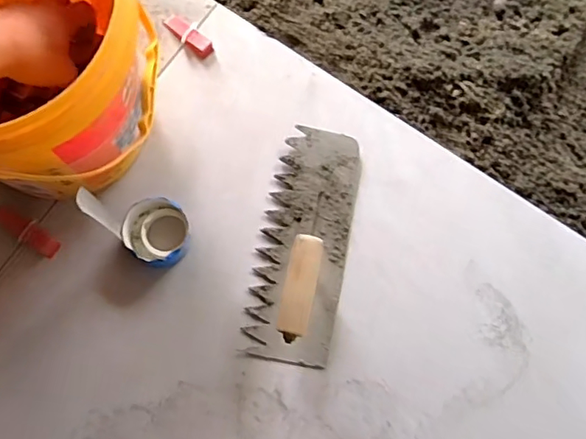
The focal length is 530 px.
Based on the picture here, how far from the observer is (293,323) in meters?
0.557

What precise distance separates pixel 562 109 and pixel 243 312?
51.0cm

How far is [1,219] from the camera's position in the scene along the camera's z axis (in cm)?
59.8

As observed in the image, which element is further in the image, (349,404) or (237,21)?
(237,21)

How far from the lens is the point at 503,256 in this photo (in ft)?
2.180

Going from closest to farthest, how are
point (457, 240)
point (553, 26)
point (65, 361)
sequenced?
point (65, 361)
point (457, 240)
point (553, 26)

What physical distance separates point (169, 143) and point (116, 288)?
0.190 meters

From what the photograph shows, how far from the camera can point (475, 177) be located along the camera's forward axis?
2.242ft

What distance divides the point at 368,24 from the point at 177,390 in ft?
1.783

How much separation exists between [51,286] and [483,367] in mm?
513

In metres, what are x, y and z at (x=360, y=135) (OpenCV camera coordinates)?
(0.084, -0.105, 0.671)

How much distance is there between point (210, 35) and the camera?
2.244 feet

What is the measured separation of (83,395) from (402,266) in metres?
0.399

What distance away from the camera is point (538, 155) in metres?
0.707

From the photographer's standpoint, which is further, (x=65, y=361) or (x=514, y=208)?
(x=514, y=208)

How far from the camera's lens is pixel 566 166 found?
0.705m

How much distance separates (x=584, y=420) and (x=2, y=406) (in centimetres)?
65.8

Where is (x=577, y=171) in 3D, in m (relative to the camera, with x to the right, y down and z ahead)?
(0.362, -0.061, 0.703)

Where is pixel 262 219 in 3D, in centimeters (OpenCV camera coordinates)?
(-3.8, 0.0, 63.7)

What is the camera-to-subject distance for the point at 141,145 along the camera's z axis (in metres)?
0.643

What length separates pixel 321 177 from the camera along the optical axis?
2.133ft

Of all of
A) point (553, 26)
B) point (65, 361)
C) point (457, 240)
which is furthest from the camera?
point (553, 26)

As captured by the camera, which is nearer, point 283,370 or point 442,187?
point 283,370
